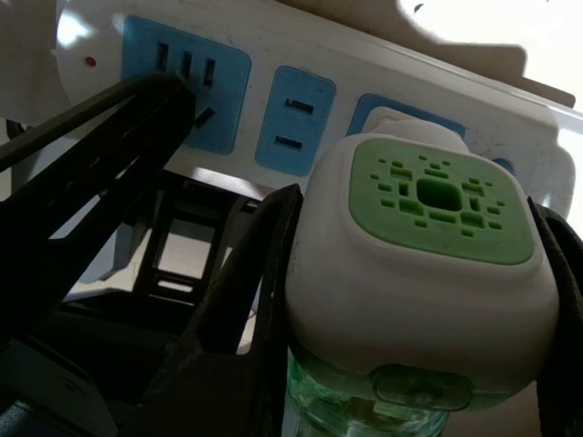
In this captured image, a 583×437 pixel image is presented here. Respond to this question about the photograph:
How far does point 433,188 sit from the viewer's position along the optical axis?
0.10m

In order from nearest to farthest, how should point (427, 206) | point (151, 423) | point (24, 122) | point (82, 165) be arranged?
1. point (151, 423)
2. point (427, 206)
3. point (82, 165)
4. point (24, 122)

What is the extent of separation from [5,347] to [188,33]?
0.336ft

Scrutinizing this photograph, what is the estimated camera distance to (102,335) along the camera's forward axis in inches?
16.26

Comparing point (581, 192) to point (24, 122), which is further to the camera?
point (24, 122)

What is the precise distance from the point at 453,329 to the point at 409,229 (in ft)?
0.06

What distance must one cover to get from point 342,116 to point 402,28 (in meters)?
0.04

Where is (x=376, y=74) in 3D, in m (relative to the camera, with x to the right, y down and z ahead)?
(0.028, -0.048, 0.165)

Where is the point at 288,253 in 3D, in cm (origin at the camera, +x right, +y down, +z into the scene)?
(0.0, 0.7, 9.7)

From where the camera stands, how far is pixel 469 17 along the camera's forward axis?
0.17m

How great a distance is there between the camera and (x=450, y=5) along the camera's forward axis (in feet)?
0.57

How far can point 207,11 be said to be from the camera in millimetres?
162

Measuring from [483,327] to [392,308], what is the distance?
0.01 meters

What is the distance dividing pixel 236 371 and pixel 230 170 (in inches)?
5.02

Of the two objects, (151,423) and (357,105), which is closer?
(151,423)

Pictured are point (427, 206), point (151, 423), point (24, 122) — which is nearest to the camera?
point (151, 423)

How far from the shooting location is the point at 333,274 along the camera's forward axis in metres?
0.08

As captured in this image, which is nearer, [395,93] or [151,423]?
[151,423]

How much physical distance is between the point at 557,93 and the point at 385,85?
0.249 feet

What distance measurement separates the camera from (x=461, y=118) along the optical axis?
0.17 metres

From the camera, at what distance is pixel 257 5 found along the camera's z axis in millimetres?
168

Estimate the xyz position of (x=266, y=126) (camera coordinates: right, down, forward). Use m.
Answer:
(-0.008, -0.033, 0.181)

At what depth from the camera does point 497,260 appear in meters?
0.08
